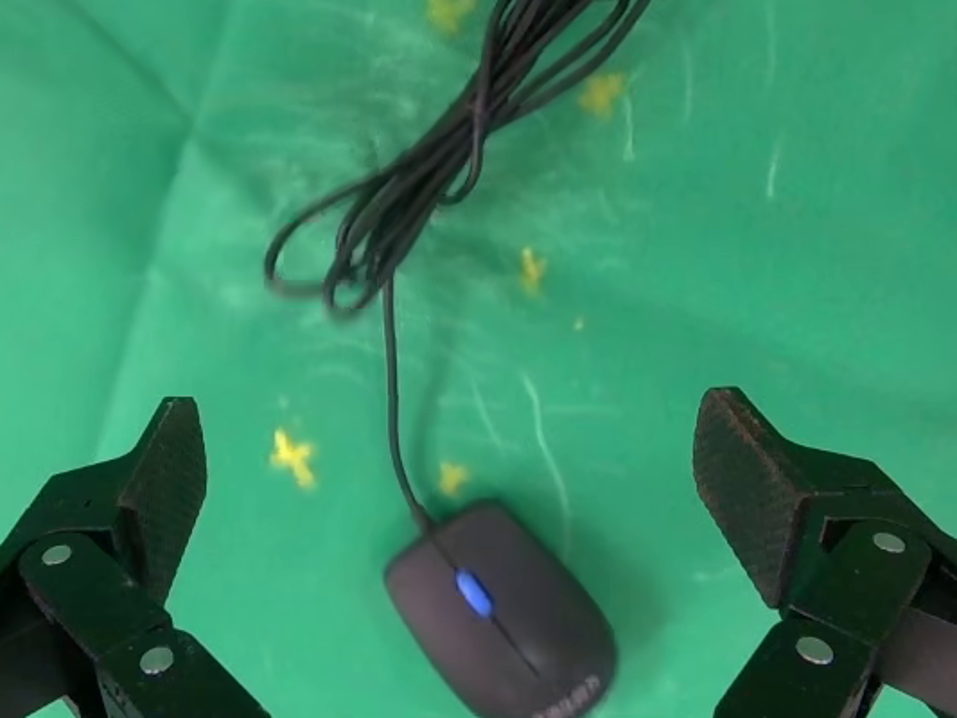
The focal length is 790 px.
Q1. Quick question, how long is the mouse? Use a full sentence.
A1. Along its longest axis, the mouse measures 91 millimetres.

Q2. Set the gripper width for the mouse: how wide is it? Use a full sentence.
A2. To grasp the mouse, the gripper must open about 61 millimetres.

